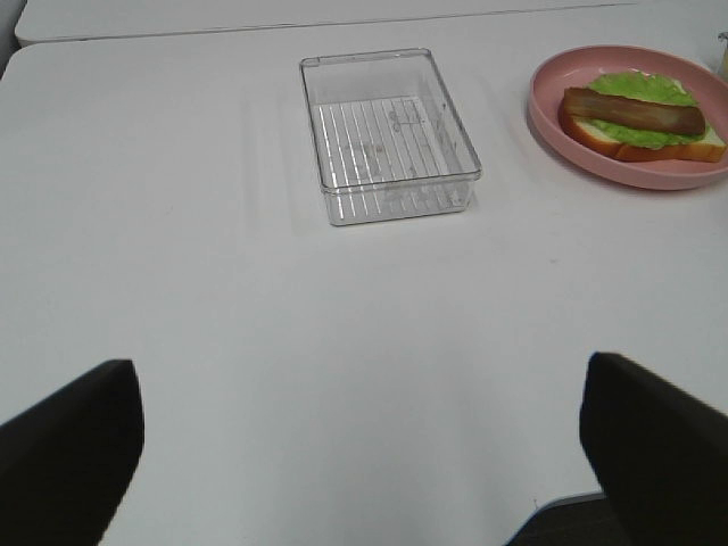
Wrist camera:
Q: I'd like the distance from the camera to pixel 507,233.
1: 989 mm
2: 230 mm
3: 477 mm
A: 3: 477 mm
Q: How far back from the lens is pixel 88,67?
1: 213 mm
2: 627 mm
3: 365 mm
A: 2: 627 mm
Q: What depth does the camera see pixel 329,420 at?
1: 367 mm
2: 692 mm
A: 1: 367 mm
